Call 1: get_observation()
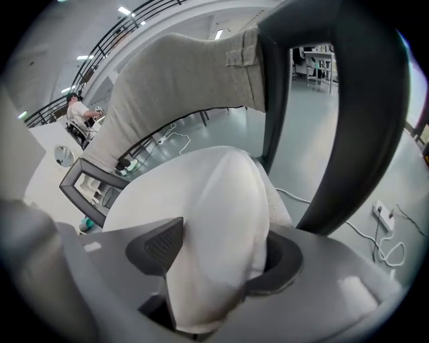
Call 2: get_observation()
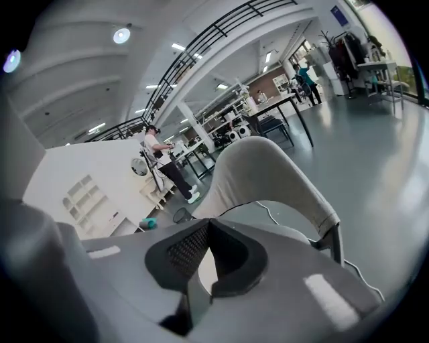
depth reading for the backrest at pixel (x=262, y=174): 332 mm.
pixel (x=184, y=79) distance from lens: 2573 mm.
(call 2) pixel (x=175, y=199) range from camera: 2421 mm.
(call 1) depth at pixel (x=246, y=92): 122 mm.
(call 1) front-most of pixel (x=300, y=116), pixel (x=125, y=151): Pixel (x=125, y=151).
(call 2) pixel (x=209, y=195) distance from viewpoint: 448 mm.
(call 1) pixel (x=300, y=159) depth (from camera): 548 mm.
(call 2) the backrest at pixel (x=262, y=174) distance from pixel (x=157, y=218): 2574 mm.
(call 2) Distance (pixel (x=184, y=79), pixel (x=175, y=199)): 3650 mm.
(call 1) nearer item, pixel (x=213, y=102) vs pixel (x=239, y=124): Pixel (x=213, y=102).
